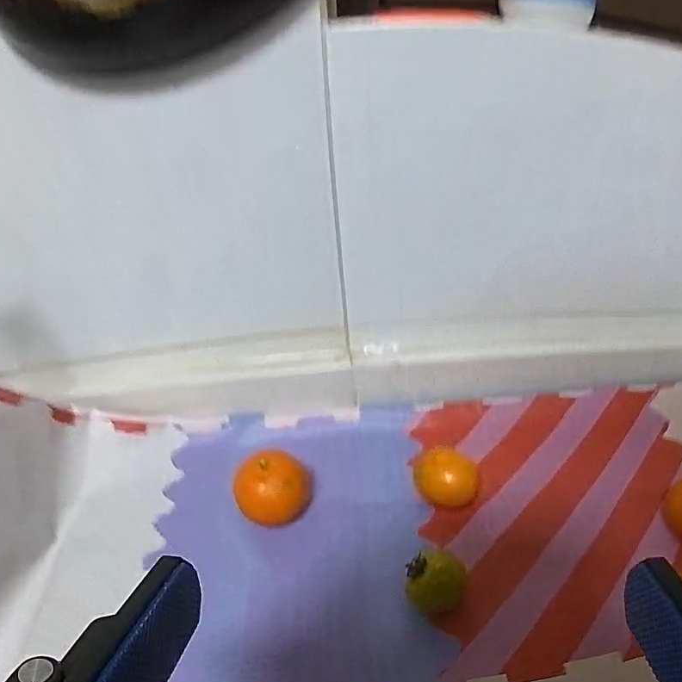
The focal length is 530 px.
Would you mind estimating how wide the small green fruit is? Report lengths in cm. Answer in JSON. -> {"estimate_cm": 2.9}
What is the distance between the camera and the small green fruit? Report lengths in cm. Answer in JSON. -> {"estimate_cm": 22.0}
